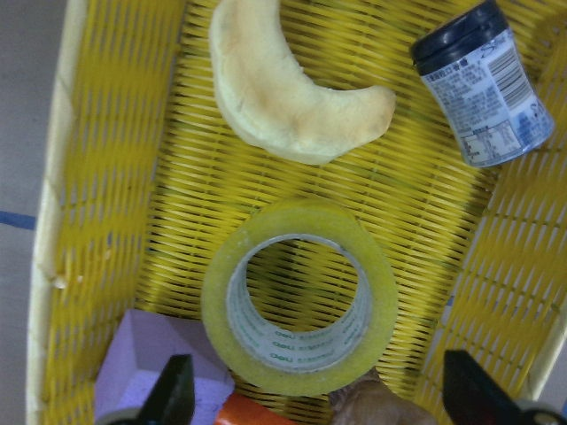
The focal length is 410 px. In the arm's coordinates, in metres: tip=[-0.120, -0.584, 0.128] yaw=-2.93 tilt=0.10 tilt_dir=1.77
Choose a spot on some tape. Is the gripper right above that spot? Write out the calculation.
Tape: at (286, 362)
Where the gripper would land: (304, 261)
Gap right in the picture ≈ -0.013 m
Gap up in the picture ≈ -0.045 m
Picture right, in the arm's axes = (cos(yaw), sin(yaw)) = (cos(-2.93), sin(-2.93)) = (-0.978, -0.210)
Picture up, in the arm's axes = (-sin(yaw), cos(yaw)) = (0.210, -0.978)
Move = gap right × picture right + gap up × picture up = -0.013 × (-0.978, -0.210) + (-0.045) × (0.210, -0.978) = (0.003, 0.047) m
New position = tip + move = (-0.120, -0.584) + (0.003, 0.047) = (-0.117, -0.537) m
Length of the move = √(0.003² + 0.047²) = 0.047 m
Lined up (within 0.02 m)? 0.047 ≥ 0.02, so no
